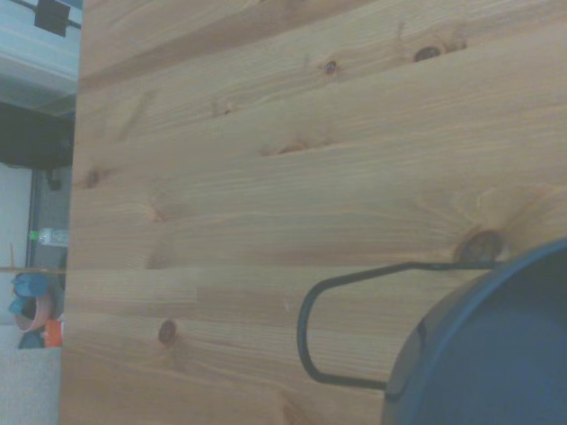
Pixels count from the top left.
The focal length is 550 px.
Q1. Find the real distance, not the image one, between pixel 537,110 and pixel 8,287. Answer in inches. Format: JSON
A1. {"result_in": 84.4}

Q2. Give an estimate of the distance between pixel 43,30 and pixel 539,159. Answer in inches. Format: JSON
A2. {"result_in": 68.8}

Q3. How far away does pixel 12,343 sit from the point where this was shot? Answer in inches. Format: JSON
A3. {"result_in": 82.2}

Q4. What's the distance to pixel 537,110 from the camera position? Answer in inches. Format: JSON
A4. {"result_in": 13.1}

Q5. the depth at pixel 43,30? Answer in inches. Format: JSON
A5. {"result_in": 68.2}

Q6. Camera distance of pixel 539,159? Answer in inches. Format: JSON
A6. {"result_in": 12.9}

